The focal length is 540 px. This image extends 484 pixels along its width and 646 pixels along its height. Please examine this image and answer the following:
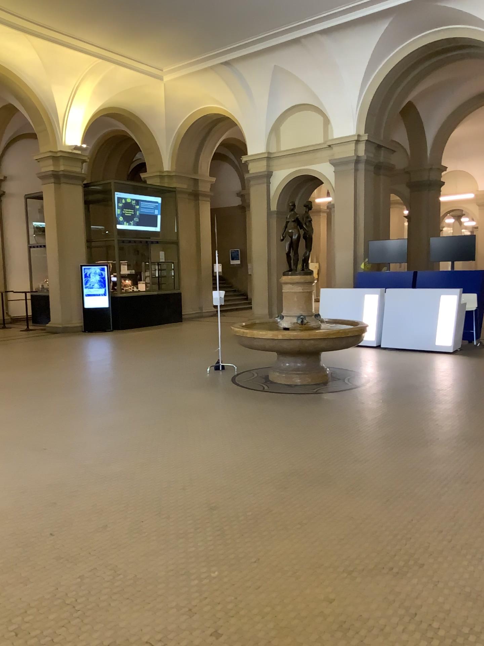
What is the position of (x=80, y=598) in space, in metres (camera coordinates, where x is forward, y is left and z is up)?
(2.63, 0.79, -1.38)

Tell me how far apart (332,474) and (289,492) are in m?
0.46

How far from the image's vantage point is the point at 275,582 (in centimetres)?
272

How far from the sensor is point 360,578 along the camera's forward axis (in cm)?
274

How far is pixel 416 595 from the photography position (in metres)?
2.59

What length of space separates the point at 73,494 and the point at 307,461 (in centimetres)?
183

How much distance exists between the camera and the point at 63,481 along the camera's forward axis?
405cm

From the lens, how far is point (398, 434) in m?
4.91

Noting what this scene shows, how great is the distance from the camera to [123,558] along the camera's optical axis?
2.98 metres

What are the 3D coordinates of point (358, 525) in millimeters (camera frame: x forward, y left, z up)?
(3293, -719, -1283)

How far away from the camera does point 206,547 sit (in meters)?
3.07

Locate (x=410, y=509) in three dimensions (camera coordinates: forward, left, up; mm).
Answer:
(3473, -1101, -1255)

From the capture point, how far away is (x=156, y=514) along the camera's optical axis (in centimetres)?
350

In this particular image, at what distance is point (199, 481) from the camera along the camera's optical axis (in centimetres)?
402
